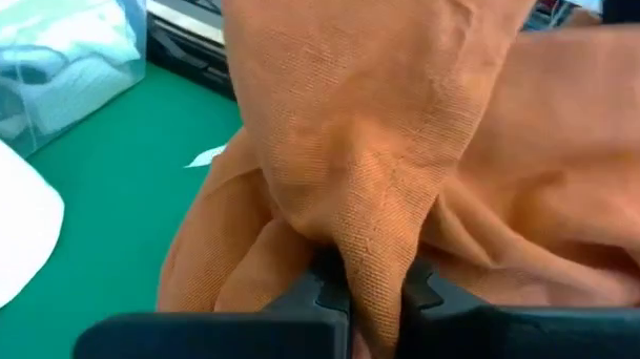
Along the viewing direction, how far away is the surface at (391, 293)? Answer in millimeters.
approximately 67 mm
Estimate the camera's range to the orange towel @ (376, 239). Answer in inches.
approximately 3.0 in
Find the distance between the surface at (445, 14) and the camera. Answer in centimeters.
approximately 8.2 cm
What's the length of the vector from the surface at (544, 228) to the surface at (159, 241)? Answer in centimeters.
approximately 27.8 cm
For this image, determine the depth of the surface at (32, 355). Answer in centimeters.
approximately 21.1 cm
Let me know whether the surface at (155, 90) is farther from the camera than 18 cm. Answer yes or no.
yes
